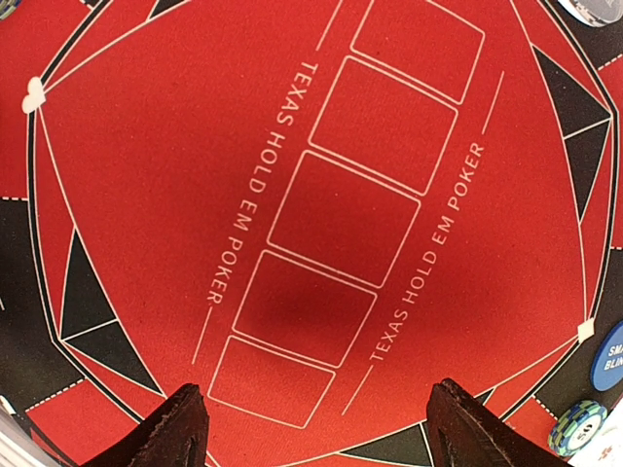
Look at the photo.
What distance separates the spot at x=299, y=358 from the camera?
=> 0.123 meters
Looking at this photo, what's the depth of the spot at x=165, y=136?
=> 0.107 meters
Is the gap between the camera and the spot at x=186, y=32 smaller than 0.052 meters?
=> nope
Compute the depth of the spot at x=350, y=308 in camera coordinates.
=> 0.120 meters
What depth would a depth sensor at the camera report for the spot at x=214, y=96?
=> 0.105 meters
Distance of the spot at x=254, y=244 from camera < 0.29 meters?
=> yep
